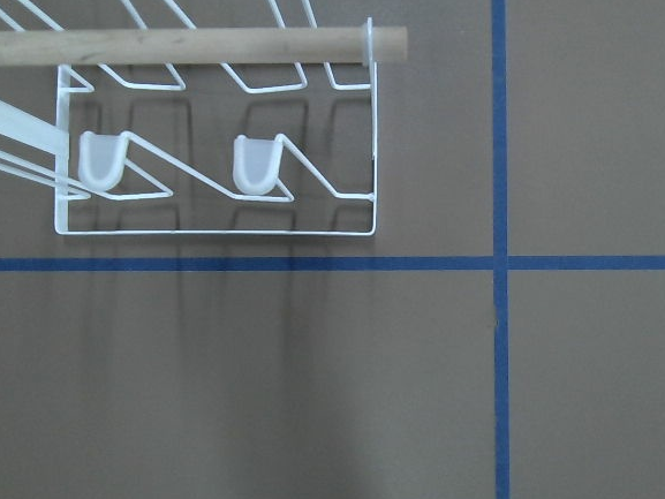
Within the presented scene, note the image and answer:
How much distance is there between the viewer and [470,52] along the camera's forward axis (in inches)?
14.87

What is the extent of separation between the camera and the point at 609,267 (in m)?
0.365

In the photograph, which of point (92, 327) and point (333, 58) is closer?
point (333, 58)

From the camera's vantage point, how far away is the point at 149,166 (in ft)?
1.283

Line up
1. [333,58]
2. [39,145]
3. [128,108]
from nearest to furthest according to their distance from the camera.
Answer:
[333,58] → [39,145] → [128,108]

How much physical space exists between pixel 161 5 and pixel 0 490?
0.375 metres

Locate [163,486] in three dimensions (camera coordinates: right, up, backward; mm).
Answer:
(-121, -170, -385)

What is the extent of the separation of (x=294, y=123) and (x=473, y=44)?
0.139m

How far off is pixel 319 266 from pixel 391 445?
13.5cm

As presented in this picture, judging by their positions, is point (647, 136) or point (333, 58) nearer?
point (333, 58)

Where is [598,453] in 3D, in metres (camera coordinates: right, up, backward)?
(0.184, -0.141, -0.362)

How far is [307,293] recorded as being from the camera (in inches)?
15.00

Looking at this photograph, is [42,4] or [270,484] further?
[42,4]

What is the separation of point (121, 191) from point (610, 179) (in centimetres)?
34.8

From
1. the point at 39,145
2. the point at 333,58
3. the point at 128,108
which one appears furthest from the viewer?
the point at 128,108

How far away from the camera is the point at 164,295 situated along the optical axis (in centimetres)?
38.9

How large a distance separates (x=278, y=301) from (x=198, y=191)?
0.098m

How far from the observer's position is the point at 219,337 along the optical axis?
38.5 cm

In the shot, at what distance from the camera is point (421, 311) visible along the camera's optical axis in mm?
375

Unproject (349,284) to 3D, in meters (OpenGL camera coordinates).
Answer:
(0.012, -0.025, -0.379)

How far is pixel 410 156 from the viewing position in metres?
0.379

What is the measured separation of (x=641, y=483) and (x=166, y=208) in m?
0.384

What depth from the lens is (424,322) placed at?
37.4cm
